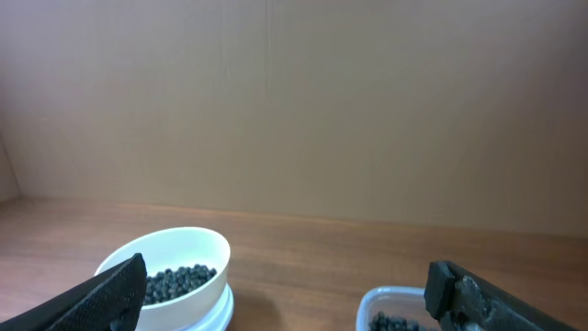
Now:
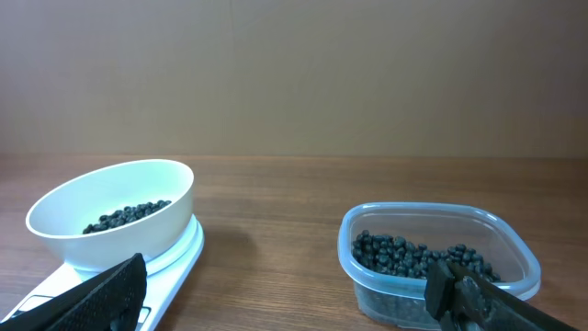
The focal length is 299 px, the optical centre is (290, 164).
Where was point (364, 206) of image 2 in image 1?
[379, 289]
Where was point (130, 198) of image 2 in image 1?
[171, 260]
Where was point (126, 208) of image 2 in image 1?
[167, 270]
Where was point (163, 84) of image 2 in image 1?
[200, 147]
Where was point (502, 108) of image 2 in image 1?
[513, 186]
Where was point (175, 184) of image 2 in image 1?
[210, 251]
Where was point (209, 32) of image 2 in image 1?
[244, 107]
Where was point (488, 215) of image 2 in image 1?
hidden
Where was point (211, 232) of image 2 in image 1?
[240, 296]
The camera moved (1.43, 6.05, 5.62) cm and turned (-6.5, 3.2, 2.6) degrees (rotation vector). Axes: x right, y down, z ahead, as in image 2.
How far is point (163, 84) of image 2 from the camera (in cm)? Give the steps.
Match in image 1: (200, 147)
Lens distortion: small
Without the rotation = (200, 147) rotated by (6.5, -3.2, -2.6) degrees = (179, 117)
Disparity in y = 117 − 84 = 33 px
Pixels from centre = 117 − 164 = -47 px
Depth = (focal length × move down − pixels from centre × move ahead) ÷ disparity = (299 × 6.05 − (-47) × 5.62) ÷ 33 = (1808.95 − (-264.14)) ÷ 33 = 2073.09 ÷ 33 = 62.8 cm
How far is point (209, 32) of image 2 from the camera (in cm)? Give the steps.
Match in image 1: (244, 107)
Lens distortion: small
Without the rotation = (244, 107) rotated by (6.5, -3.2, -2.6) degrees = (222, 73)
Disparity in y = 73 − 32 = 41 px
Pixels from centre = 73 − 164 = -91 px
Depth = (focal length × move down − pixels from centre × move ahead) ÷ disparity = (299 × 6.05 − (-91) × 5.62) ÷ 41 = (1808.95 − (-511.42)) ÷ 41 = 2320.37 ÷ 41 = 56.6 cm
